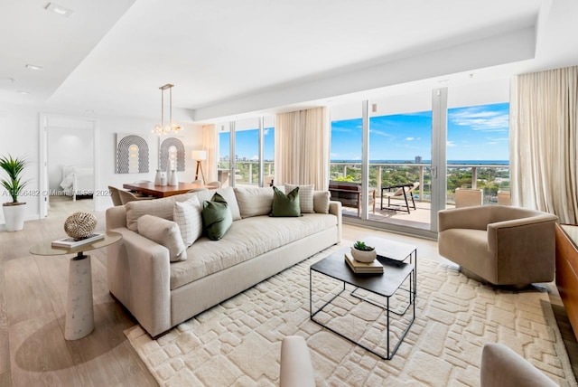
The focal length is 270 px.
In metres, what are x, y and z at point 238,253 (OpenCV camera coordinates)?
(-0.43, 0.52, 2.36)

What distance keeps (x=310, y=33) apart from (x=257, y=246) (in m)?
2.32

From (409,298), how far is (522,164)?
2.45 metres

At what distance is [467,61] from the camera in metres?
3.23

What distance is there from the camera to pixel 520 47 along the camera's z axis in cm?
289

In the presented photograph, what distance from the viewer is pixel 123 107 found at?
619 centimetres

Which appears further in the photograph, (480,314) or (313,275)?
(313,275)

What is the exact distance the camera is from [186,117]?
7.39 metres

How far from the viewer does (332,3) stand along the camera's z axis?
243 cm

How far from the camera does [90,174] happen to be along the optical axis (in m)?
8.61

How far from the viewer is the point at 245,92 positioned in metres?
5.55

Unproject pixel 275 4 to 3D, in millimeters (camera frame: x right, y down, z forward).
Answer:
(-116, -1669, 2422)

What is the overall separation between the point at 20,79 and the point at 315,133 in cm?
444

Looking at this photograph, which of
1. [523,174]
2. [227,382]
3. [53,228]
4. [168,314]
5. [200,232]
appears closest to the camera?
[227,382]

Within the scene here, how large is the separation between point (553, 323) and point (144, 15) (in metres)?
4.24

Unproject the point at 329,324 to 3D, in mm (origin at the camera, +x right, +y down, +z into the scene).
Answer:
(295, 957, 2014)

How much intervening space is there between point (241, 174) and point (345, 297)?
18.4ft

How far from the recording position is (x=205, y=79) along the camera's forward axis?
15.2 feet

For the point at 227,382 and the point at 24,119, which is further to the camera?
the point at 24,119

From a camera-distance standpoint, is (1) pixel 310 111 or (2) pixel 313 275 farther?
(1) pixel 310 111

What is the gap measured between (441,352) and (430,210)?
2.98 m

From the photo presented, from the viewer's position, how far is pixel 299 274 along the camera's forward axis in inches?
113

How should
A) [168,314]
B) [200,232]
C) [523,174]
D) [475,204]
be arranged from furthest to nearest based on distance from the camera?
[475,204] → [523,174] → [200,232] → [168,314]
